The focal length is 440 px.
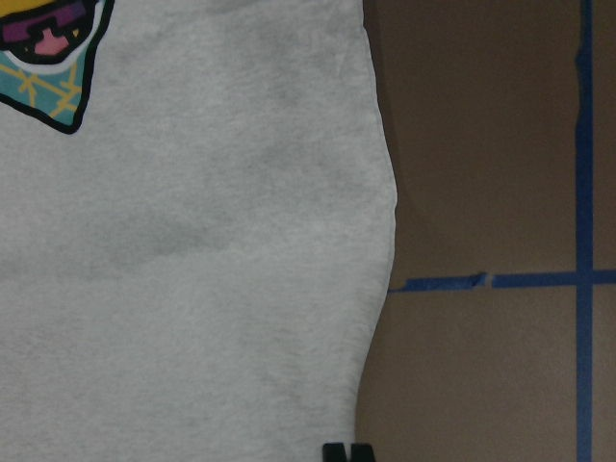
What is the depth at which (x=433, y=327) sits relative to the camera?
0.311 meters

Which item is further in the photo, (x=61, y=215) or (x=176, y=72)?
(x=61, y=215)

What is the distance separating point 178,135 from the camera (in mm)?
285

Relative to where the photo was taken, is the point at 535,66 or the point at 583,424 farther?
the point at 583,424

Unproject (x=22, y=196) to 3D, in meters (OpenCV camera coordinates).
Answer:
(-0.195, -0.022, 0.302)

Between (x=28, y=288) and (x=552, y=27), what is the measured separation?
0.382 m

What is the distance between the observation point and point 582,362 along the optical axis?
293 millimetres

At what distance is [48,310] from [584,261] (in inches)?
14.07

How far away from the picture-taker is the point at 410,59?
0.289 meters

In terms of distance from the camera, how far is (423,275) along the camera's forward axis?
1.003 feet

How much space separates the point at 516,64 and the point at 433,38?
0.176ft

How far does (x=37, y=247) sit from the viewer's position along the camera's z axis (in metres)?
0.306

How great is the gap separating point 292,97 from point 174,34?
8.3 centimetres

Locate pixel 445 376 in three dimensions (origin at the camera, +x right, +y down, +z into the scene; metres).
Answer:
(0.096, 0.105, 0.316)

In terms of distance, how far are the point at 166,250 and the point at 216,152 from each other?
0.073 m

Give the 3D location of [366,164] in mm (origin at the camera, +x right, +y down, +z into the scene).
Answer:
(36, -41, 278)

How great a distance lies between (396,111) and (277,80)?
0.081 meters

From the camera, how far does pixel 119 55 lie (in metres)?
0.280

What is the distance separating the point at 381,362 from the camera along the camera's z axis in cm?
32.3

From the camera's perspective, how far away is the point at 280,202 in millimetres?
283
